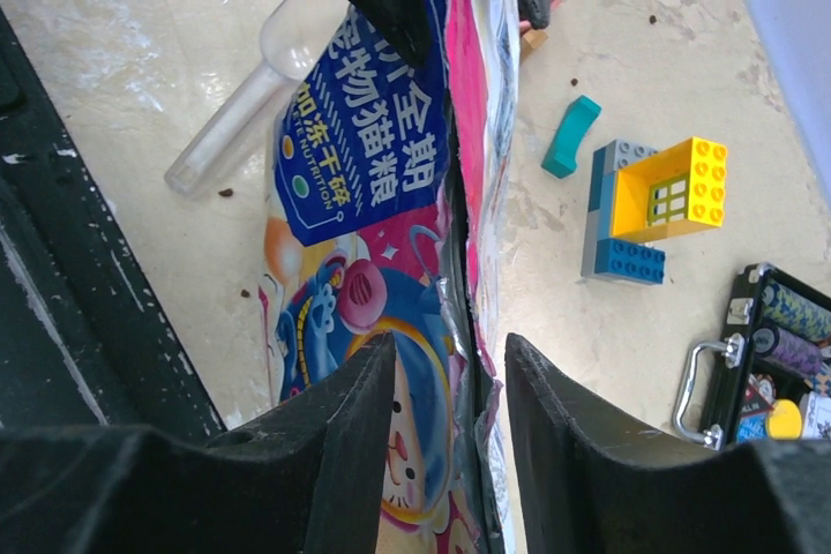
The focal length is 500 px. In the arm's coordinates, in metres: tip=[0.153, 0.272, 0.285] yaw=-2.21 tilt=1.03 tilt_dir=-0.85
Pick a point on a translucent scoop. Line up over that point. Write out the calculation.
Translucent scoop: at (302, 22)
Going straight down, the gripper lands at: (417, 373)
Offset right in the image ~ -0.043 m
Offset up in the image ~ 0.289 m
Image right, in the arm's axes = (cos(yaw), sin(yaw)) = (cos(-2.21), sin(-2.21)) = (-0.597, -0.803)
Image up, in the arm's axes = (-sin(yaw), cos(yaw)) = (0.803, -0.597)
Move = offset right * image right + offset up * image up = -0.043 * (-0.597, -0.803) + 0.289 * (0.803, -0.597) = (0.258, -0.138) m
Goal = tip + move = (0.153, 0.272) + (0.258, -0.138) = (0.411, 0.134) m
Length of the move = sqrt(0.258**2 + (-0.138)**2) = 0.293 m
Lined up to begin with (within 0.02 m)? 0.293 >= 0.02, so no
